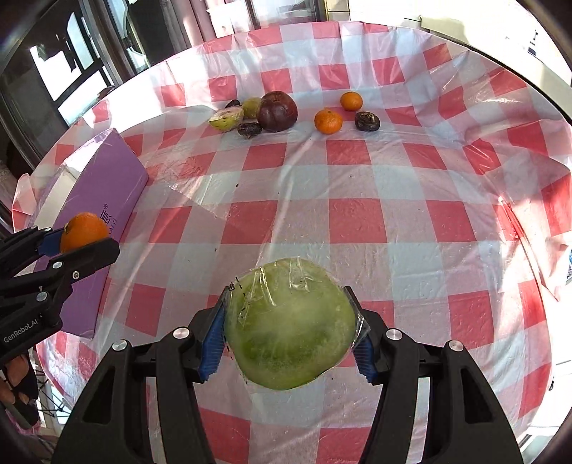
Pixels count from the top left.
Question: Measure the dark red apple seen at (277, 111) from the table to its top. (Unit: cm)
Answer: Its top is 5.6 cm up.

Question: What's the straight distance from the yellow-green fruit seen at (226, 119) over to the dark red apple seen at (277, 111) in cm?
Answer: I'd say 9.2 cm.

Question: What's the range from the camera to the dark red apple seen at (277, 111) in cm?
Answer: 28.6 cm or so.

